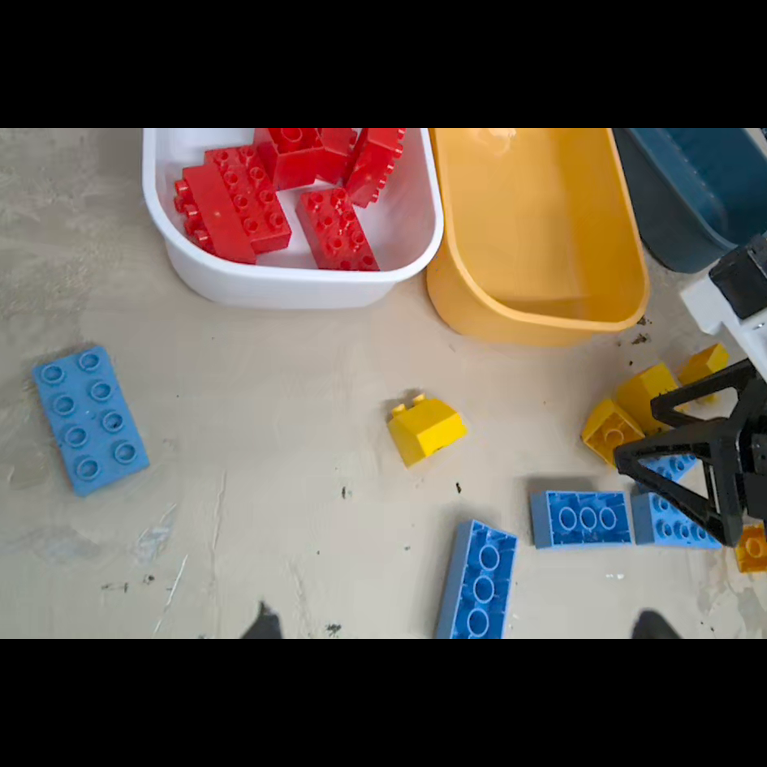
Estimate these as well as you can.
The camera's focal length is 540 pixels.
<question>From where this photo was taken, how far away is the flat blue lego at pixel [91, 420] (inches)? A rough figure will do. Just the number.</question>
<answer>11</answer>
